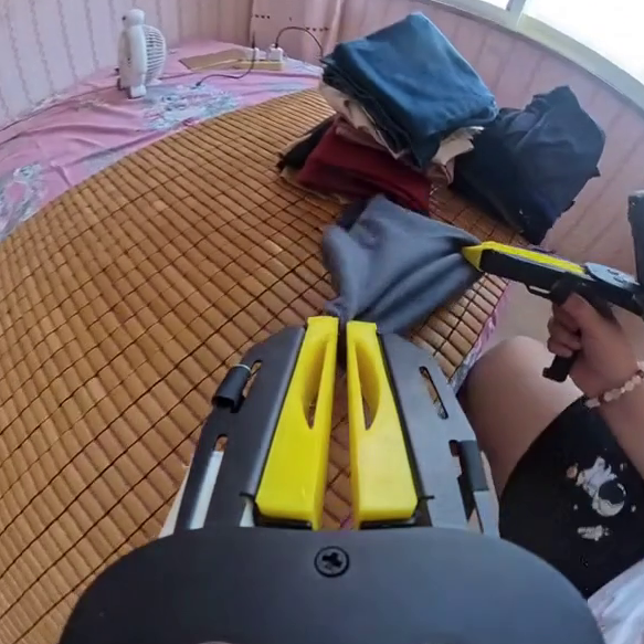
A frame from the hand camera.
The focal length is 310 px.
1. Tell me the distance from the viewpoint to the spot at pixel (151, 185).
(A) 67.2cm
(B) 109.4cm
A
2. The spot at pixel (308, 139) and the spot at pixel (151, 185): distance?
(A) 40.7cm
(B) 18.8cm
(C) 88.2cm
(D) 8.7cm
A
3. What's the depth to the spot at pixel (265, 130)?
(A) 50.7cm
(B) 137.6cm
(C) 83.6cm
C
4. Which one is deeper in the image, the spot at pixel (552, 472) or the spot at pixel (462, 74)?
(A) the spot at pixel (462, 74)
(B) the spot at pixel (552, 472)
A
